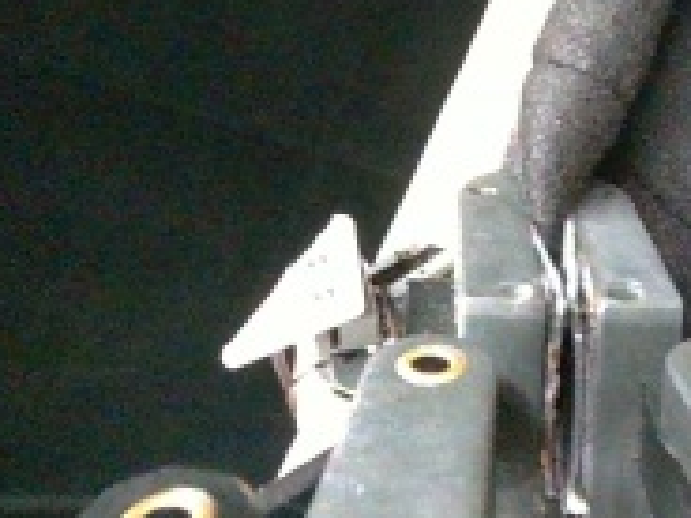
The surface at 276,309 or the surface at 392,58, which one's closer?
surface at 276,309
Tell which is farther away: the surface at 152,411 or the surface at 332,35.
surface at 152,411
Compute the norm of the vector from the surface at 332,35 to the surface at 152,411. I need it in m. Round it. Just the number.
0.7
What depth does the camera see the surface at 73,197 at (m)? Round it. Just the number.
1.3
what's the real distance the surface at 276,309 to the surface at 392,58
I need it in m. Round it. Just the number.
1.0
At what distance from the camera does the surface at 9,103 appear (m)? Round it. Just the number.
1.2
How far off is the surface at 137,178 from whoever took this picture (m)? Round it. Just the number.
1.3
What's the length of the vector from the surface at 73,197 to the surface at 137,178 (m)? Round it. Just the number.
0.1
